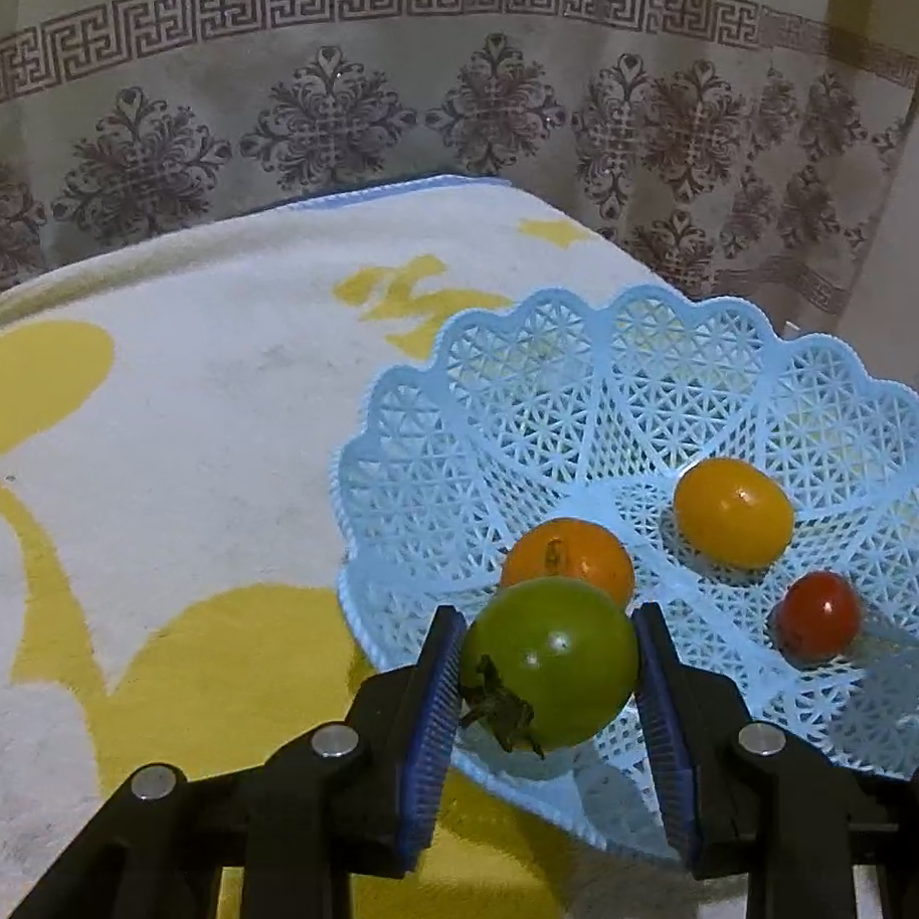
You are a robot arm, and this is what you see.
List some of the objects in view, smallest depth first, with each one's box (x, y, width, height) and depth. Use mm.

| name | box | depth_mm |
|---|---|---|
| orange tomato | [500, 518, 135, 90] | 176 |
| red cherry tomato | [772, 571, 91, 92] | 179 |
| orange tomato | [674, 457, 120, 112] | 195 |

